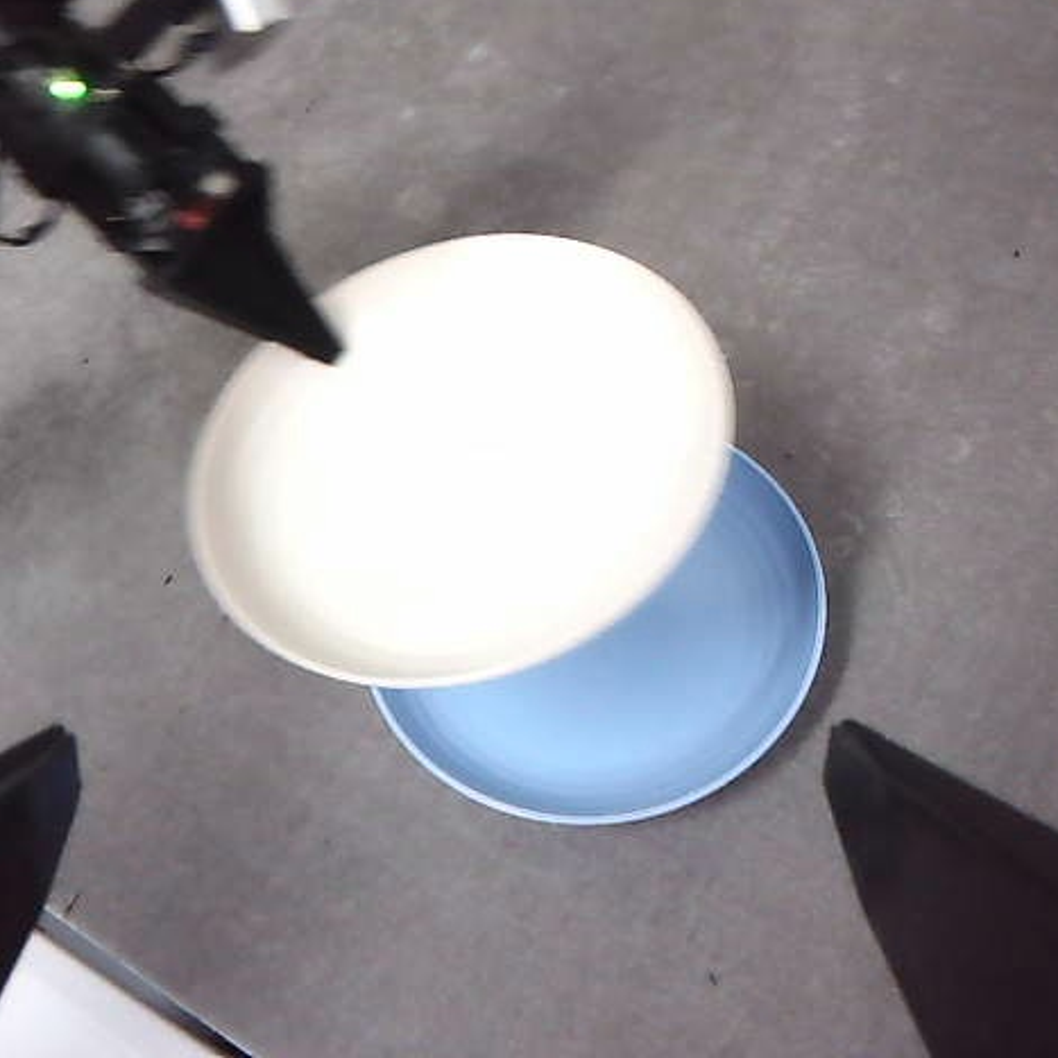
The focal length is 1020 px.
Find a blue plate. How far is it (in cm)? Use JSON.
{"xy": [637, 723], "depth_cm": 42.9}
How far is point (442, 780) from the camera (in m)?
0.437
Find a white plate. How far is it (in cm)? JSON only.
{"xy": [440, 508], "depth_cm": 39.1}
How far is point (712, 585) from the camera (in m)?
0.456
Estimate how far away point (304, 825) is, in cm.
43.9
